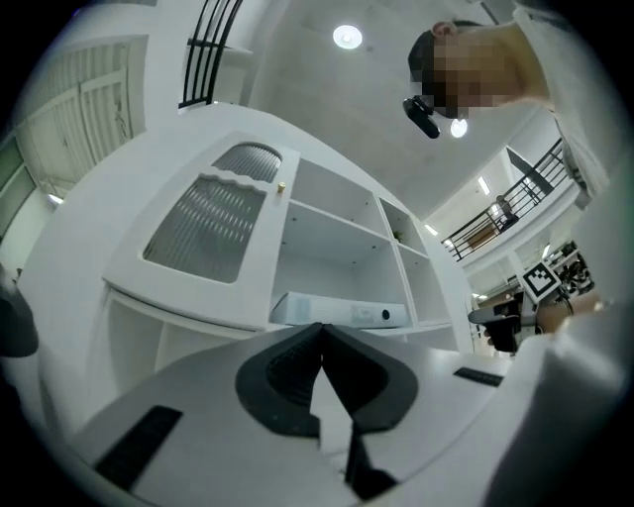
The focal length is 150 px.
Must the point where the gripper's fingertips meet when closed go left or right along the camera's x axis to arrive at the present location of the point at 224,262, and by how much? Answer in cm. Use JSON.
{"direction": "left", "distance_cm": 16.9}

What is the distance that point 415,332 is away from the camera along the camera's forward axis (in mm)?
345

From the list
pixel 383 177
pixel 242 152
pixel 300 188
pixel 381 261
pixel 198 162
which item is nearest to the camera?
pixel 198 162

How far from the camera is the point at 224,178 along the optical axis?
0.310m

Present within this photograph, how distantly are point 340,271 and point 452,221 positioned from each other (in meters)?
5.101

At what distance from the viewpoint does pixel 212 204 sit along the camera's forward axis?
0.274m

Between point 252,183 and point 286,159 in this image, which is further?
point 286,159

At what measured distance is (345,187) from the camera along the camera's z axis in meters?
0.673

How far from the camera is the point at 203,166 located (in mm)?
301

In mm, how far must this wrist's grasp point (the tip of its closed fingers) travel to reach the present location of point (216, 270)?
208

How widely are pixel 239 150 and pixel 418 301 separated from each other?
959 mm

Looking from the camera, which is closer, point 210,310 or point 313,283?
point 210,310

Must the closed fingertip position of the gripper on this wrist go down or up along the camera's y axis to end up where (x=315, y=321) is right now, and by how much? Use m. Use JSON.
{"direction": "down", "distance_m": 0.071}

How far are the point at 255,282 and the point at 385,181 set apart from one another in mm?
3903

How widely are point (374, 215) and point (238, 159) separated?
0.575 m

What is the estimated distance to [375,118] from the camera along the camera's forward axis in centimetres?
225.9

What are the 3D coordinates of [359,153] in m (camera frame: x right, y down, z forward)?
(0.900, -2.161, 2.895)

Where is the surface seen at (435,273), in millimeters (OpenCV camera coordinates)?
(531, 101, 573)

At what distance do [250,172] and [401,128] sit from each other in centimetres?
347.3

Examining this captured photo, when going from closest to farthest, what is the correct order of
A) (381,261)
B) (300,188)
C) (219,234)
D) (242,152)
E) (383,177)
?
(219,234) < (242,152) < (381,261) < (300,188) < (383,177)

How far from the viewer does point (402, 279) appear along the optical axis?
43.6 centimetres

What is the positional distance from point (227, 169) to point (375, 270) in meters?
0.600

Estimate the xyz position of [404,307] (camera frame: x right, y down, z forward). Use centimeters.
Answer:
(25.9, 16.8, 39.7)

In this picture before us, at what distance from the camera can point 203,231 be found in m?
0.240

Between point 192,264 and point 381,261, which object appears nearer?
point 192,264

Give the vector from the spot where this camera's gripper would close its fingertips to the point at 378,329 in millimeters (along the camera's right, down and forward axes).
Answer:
(129, 123, 193)

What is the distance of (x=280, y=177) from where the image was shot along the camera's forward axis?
40.5 centimetres
